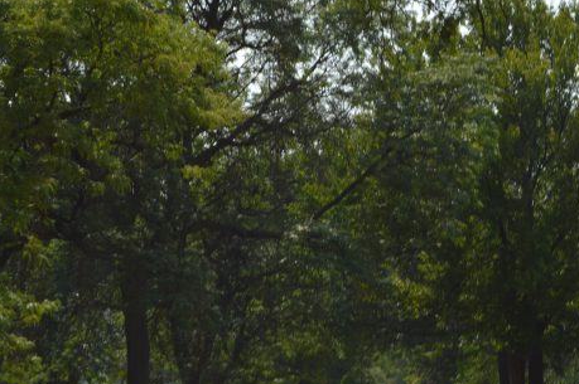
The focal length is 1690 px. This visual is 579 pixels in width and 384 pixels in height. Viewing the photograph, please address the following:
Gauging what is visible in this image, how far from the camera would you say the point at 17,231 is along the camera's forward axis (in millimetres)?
25130

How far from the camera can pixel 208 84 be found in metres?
38.6

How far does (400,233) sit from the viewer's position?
48.1m

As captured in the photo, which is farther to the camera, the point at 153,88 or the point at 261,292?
the point at 261,292

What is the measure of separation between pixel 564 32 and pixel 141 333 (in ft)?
47.6

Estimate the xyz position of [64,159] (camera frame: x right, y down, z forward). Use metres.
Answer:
(-3.29, -0.48, 25.24)

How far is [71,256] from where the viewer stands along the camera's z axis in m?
40.5

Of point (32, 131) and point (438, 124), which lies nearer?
point (32, 131)

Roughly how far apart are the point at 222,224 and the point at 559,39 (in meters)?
11.4

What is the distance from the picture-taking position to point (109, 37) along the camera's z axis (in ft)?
81.6

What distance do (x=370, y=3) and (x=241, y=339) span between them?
42.2 m

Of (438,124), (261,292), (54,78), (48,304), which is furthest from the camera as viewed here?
(261,292)

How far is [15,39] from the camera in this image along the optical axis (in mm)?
24089

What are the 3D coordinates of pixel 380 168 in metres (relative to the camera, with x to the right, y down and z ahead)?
(2.27, -0.60, 42.24)

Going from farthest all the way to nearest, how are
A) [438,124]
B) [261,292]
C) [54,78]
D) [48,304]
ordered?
1. [261,292]
2. [438,124]
3. [48,304]
4. [54,78]

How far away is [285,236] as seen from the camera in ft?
138

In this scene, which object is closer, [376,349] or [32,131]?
[32,131]

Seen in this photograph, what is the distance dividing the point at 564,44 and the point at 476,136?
4.94 metres

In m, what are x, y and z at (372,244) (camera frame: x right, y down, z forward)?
(2.38, 1.51, 48.31)

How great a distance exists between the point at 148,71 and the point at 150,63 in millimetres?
139

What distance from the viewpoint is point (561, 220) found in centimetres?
4652

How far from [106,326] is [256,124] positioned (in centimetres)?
892

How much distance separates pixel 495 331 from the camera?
48.0m
